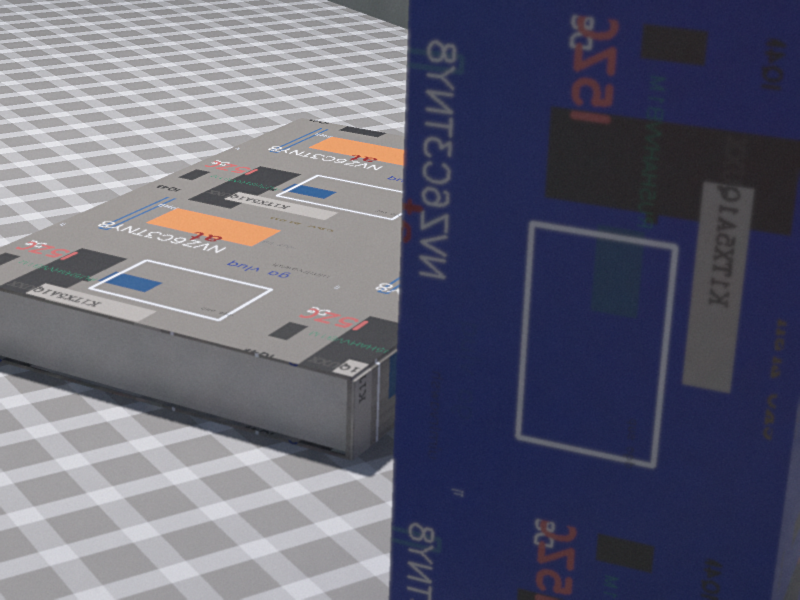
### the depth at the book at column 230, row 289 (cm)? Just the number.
45.3

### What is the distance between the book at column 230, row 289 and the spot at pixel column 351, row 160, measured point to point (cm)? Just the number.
13.0

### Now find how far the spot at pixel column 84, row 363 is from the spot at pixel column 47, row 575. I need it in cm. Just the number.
10.1

